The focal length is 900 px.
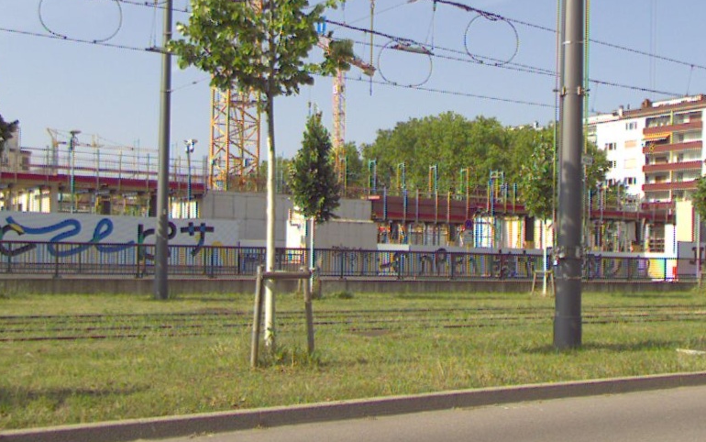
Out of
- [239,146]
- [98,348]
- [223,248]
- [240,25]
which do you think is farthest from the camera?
[239,146]

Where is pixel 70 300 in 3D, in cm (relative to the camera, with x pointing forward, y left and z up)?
(2129, 681, -182)

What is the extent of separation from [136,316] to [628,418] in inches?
437

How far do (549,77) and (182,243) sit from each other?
29193 mm

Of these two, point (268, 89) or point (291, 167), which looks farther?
point (291, 167)

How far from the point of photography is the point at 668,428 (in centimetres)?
748

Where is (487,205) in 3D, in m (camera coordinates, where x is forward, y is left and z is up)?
(59.21, -8.60, 0.94)

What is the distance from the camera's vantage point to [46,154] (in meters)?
43.0

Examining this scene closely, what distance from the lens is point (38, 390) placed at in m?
7.67

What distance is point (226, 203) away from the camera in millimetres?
49112

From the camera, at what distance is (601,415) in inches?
311

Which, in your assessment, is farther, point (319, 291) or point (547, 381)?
point (319, 291)

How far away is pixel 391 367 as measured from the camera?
388 inches

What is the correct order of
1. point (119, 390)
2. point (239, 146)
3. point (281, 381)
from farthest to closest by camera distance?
point (239, 146) > point (281, 381) > point (119, 390)

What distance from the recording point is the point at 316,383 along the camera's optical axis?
850 cm

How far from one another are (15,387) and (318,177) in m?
20.4

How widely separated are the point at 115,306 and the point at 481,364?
1166cm

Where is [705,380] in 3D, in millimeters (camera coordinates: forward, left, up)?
(10086, -3846, -1677)

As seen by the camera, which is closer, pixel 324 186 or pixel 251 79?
pixel 251 79

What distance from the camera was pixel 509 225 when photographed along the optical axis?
7079 cm

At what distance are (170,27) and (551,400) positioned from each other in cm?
550

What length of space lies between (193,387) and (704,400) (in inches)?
194

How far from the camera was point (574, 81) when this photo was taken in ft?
42.2
